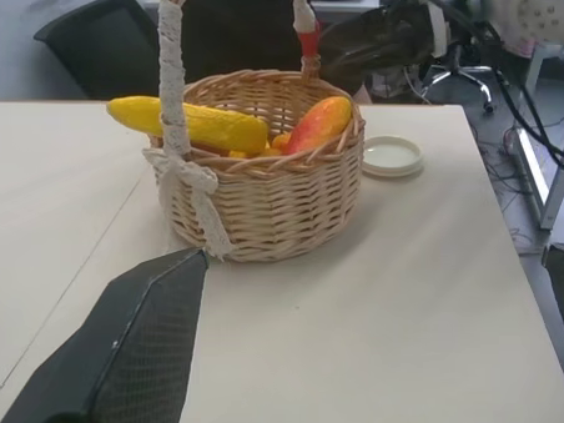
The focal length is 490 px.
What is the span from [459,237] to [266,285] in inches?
7.40

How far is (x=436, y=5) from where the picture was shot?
1.368 feet

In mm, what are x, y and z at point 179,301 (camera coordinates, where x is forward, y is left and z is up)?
(84, 17, -15)

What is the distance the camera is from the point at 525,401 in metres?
0.310

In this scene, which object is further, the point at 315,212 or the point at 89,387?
the point at 315,212

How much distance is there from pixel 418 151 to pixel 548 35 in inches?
7.58

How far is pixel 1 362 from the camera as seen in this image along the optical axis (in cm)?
37.1

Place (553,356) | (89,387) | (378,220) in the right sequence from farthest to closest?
(378,220) > (553,356) > (89,387)

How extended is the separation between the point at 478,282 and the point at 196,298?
0.361m

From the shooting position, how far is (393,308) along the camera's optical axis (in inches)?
15.08

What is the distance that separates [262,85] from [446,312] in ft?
0.941

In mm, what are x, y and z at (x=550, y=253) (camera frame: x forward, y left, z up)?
(94, -54, -9)

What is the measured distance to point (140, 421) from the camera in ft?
0.222

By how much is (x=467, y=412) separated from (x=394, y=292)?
11.4cm

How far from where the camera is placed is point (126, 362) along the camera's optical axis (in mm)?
65

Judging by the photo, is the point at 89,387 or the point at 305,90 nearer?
the point at 89,387

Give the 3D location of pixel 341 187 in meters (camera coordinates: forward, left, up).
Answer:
(0.414, -0.050, 0.020)

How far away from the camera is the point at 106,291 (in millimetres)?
76

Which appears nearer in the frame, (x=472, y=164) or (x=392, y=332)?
(x=392, y=332)

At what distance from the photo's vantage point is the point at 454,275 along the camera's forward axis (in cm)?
41.0

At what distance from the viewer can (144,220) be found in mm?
500

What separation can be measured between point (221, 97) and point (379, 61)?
16.2cm

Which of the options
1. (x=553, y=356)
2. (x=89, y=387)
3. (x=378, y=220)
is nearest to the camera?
(x=89, y=387)
